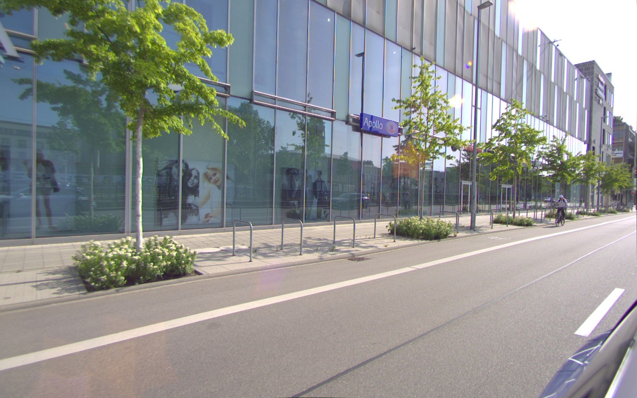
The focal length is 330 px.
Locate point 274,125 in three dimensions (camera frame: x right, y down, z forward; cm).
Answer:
(-149, -252, 1242)

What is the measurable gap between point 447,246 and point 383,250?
223 cm

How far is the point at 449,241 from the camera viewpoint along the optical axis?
11.2 m

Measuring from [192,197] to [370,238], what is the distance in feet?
21.0

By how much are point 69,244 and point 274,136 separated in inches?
278

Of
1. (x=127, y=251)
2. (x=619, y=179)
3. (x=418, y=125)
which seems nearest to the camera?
(x=127, y=251)

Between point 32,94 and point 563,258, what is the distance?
44.5ft

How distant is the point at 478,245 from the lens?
1020 cm

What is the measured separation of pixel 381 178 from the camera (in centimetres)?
1668

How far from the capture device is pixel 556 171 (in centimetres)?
2524

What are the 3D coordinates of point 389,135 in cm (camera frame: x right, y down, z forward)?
(395, -305, 1739)

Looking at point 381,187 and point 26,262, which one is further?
point 381,187

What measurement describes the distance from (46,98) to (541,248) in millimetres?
15280

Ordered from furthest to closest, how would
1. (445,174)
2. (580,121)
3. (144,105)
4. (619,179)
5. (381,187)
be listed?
(580,121)
(619,179)
(445,174)
(381,187)
(144,105)

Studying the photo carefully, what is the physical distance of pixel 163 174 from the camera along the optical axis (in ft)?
34.4

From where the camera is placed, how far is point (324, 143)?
1868 centimetres

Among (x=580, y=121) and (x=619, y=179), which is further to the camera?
(x=580, y=121)

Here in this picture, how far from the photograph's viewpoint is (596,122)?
158 ft

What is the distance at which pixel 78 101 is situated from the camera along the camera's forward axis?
9653mm

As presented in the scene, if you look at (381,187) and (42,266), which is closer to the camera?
(42,266)

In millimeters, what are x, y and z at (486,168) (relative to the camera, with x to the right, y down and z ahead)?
(15650, -2329, 29943)

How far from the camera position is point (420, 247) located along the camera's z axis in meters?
9.88

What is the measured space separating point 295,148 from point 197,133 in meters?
7.40
